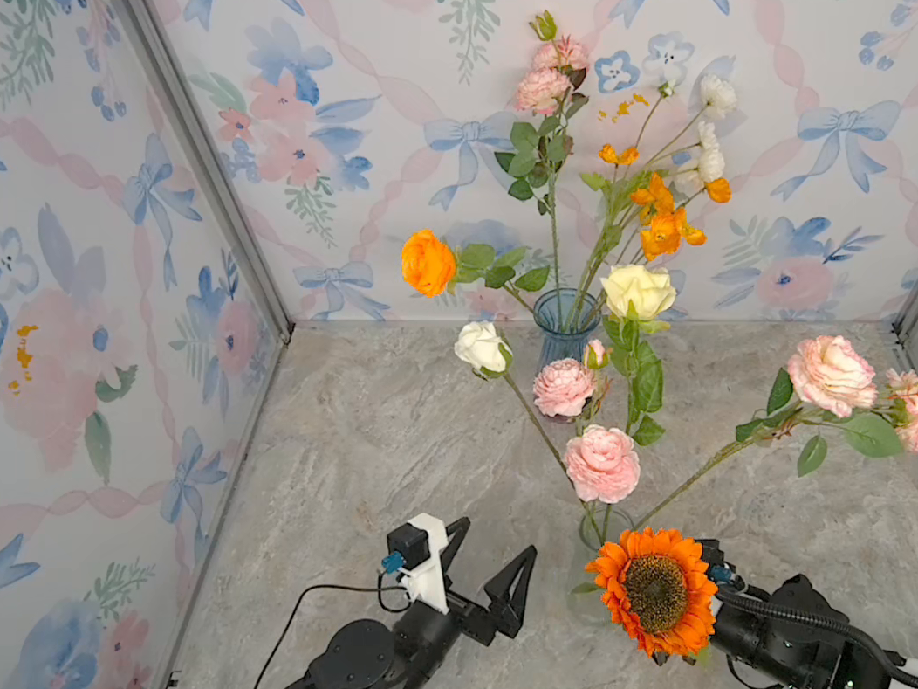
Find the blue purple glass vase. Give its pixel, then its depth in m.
(565, 317), 0.992 m
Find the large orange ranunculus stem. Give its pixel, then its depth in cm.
(430, 264), 71.9 cm
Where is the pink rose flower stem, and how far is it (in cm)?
(536, 146), 88.0 cm
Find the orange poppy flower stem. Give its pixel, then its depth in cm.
(665, 226), 83.4 cm
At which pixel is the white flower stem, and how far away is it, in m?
(695, 148), 0.885 m
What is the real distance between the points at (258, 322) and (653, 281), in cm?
85.1
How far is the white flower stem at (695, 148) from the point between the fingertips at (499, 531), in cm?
57.3
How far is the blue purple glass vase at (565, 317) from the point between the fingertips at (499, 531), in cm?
40.1
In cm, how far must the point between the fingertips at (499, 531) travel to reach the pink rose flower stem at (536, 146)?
51.5
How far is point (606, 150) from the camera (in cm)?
84.0
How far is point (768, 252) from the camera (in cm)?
115.3
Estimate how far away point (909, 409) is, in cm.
58.4
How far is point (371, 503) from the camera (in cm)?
99.6
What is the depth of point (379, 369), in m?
1.170
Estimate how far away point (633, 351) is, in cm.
69.2
